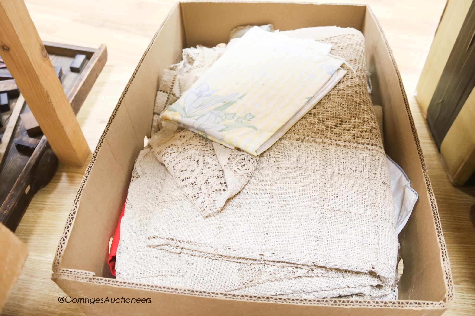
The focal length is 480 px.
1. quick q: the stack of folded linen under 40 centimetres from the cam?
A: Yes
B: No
B
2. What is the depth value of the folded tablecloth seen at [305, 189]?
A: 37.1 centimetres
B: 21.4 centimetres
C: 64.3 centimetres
C
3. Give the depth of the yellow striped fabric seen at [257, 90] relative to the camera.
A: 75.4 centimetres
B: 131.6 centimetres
A
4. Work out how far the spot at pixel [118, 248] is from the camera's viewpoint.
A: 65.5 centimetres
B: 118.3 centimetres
A
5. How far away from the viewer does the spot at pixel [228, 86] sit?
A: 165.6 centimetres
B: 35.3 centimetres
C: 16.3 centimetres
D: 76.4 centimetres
D
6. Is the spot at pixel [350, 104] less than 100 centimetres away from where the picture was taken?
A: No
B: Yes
B
